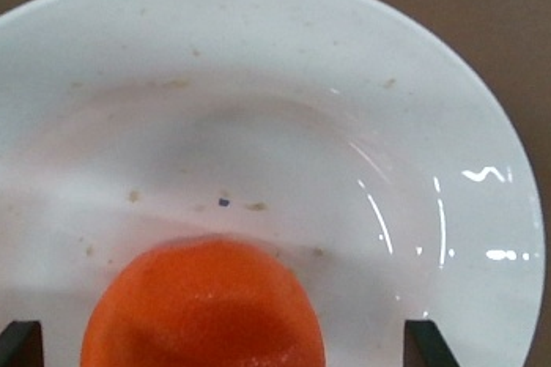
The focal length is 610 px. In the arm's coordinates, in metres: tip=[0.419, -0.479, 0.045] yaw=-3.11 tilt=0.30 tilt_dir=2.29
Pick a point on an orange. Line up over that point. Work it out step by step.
Orange: pixel (203, 356)
Where the gripper would land: (225, 333)
Error right in the picture ≈ -0.006 m
Error up in the picture ≈ 0.000 m
Picture right, in the arm's axes = (cos(yaw), sin(yaw)) = (cos(-3.11), sin(-3.11)) = (-1.000, -0.032)
Picture up, in the arm's axes = (-sin(yaw), cos(yaw)) = (0.032, -1.000)
Move = error right * picture right + error up * picture up = -0.006 * (-1.000, -0.032) + 0.000 * (0.032, -1.000) = (0.006, 0.000) m
New position = tip + move = (0.419, -0.479) + (0.006, 0.000) = (0.425, -0.479) m
Length of the move = sqrt(0.006^2 + 0.000^2) = 0.006 m
Lined up already (within 0.02 m)? 0.006 < 0.02, so yes
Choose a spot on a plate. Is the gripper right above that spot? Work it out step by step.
Plate: pixel (70, 128)
Where the gripper would land: (225, 333)
Error right in the picture ≈ -0.037 m
Error up in the picture ≈ 0.048 m
Picture right, in the arm's axes = (cos(yaw), sin(yaw)) = (cos(-3.11), sin(-3.11)) = (-1.000, -0.032)
Picture up, in the arm's axes = (-sin(yaw), cos(yaw)) = (0.032, -1.000)
Move = error right * picture right + error up * picture up = -0.037 * (-1.000, -0.032) + 0.048 * (0.032, -1.000) = (0.039, -0.047) m
New position = tip + move = (0.419, -0.479) + (0.039, -0.047) = (0.458, -0.526) m
Length of the move = sqrt(0.039^2 + (-0.047)^2) = 0.061 m
Lined up (within 0.02 m)? 0.061 >= 0.02, so no
